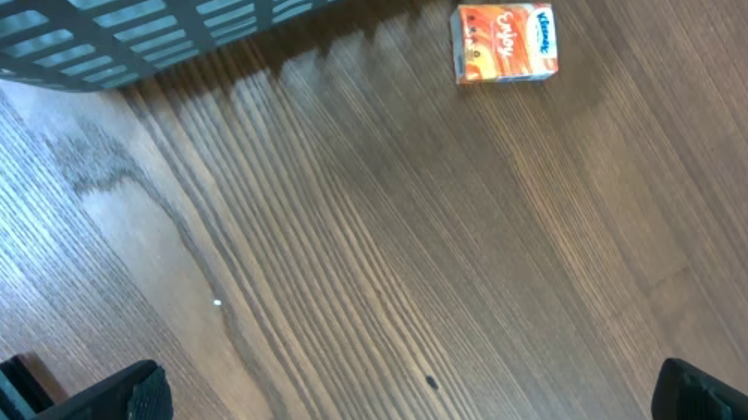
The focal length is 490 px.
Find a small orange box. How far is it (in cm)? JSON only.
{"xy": [503, 33], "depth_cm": 34.4}
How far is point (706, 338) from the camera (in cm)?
42.2
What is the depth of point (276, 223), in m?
0.340
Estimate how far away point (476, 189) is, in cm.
37.3
